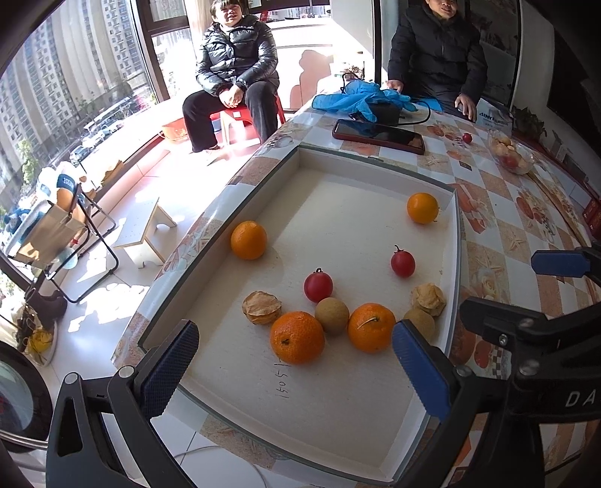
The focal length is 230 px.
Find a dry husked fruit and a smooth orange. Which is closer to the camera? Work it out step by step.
Dry husked fruit: at (261, 307), depth: about 16.4 cm
Smooth orange: at (297, 339), depth: about 13.9 cm
Depths: 13.9 < 16.4
Answer: smooth orange
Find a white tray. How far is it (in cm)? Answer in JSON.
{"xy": [347, 414], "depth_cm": 13.4}
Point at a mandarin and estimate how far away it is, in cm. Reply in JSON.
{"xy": [372, 322], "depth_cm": 14.3}
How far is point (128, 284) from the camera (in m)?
0.888
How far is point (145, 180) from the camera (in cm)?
139.7
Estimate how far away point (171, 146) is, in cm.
147.5
